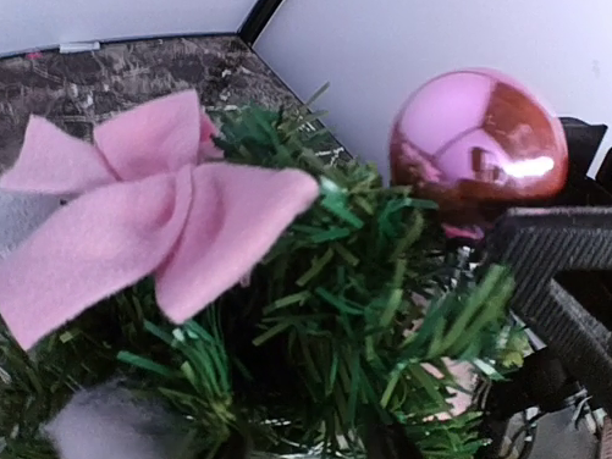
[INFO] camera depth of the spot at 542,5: 0.497 metres
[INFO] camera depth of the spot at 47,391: 0.095 metres
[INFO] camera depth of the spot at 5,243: 0.111 metres
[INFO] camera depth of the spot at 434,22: 0.603 metres
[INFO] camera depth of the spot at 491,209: 0.089 metres
